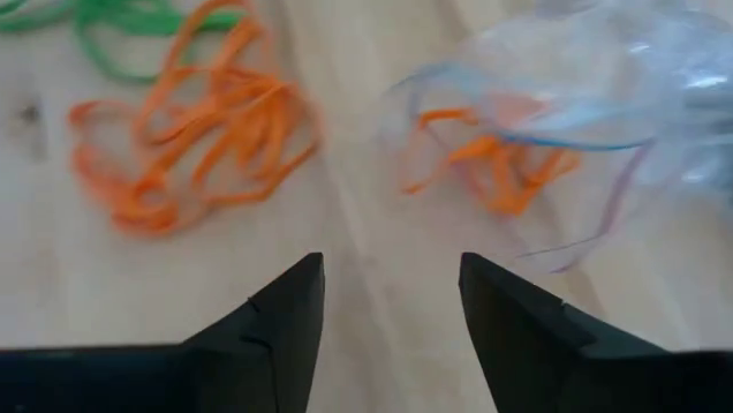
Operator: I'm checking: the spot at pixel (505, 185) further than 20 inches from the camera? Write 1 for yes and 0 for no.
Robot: 0
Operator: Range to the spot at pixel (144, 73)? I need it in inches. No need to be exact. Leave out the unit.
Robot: 8
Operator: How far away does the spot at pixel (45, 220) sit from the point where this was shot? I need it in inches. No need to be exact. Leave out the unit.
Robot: 7
